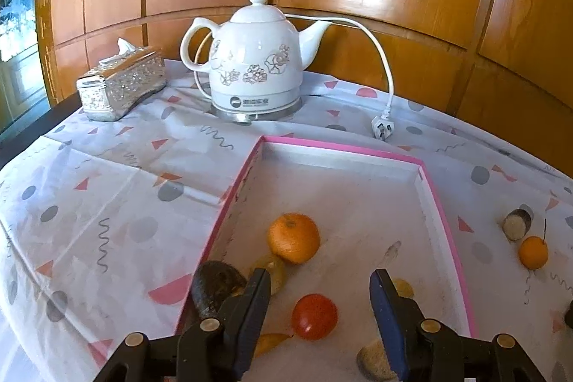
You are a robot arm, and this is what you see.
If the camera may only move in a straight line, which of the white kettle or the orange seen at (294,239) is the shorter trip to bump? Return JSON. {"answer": "the orange"}
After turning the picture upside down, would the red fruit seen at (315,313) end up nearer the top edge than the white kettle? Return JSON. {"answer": "yes"}
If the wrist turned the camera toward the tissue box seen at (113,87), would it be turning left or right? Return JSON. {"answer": "left"}
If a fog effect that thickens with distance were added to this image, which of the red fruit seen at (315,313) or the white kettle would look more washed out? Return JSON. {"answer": "the white kettle"}
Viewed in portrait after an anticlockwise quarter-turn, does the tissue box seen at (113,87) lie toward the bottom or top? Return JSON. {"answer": "bottom"}
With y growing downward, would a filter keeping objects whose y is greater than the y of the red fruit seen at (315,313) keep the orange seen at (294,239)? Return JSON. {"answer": "no"}
